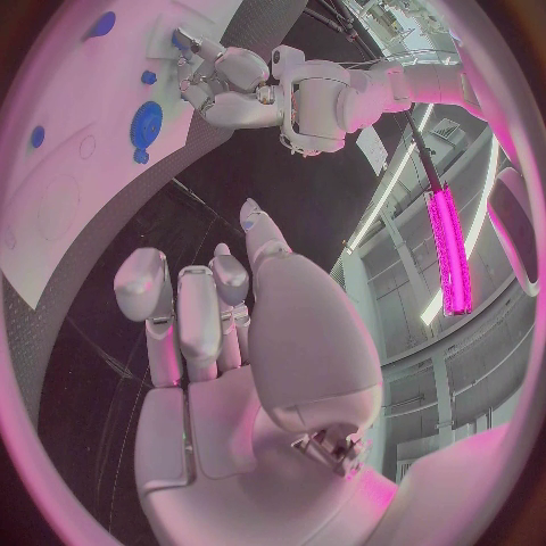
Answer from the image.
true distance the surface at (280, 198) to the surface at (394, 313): 2598 millimetres
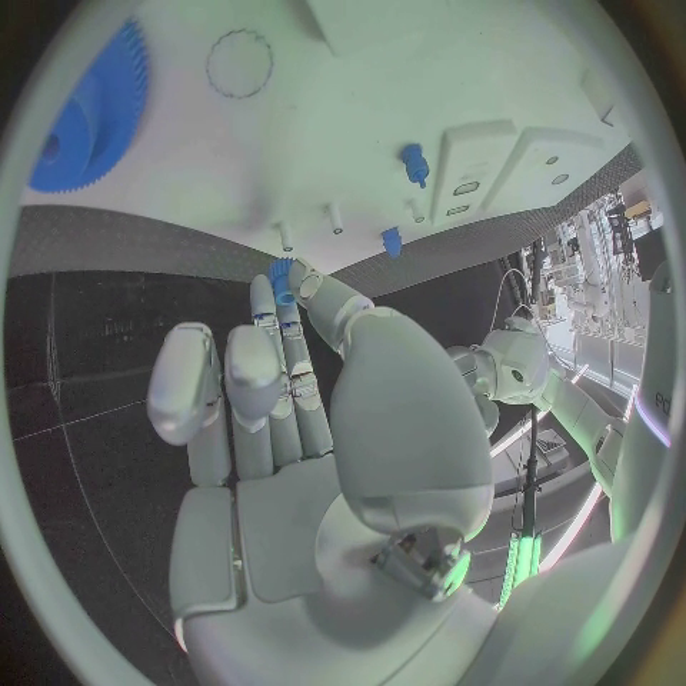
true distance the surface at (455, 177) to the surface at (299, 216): 124 millimetres
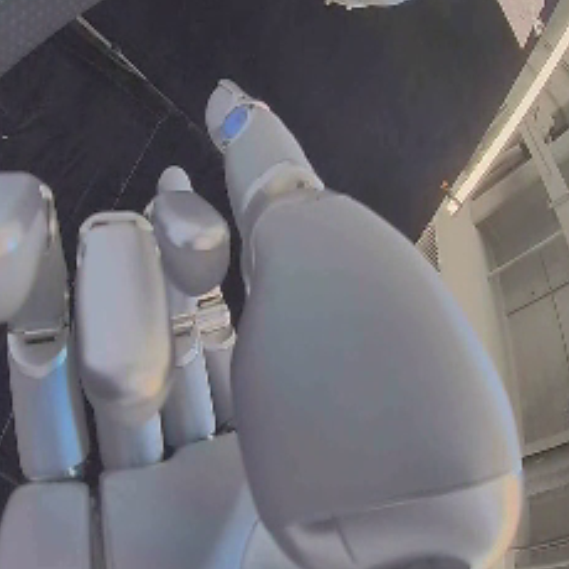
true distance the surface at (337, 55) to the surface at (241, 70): 300 millimetres
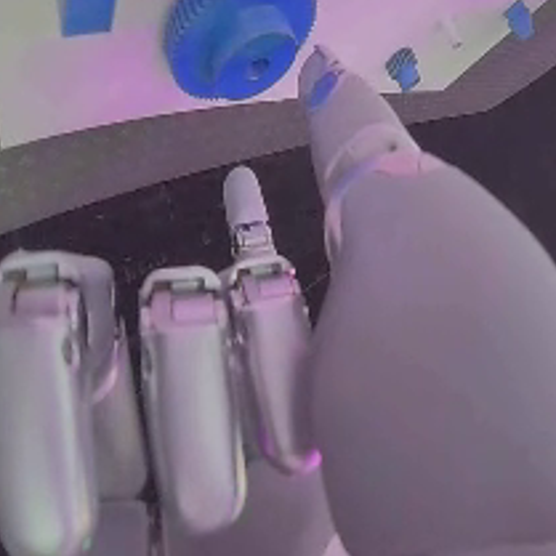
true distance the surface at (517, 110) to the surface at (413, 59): 841 millimetres
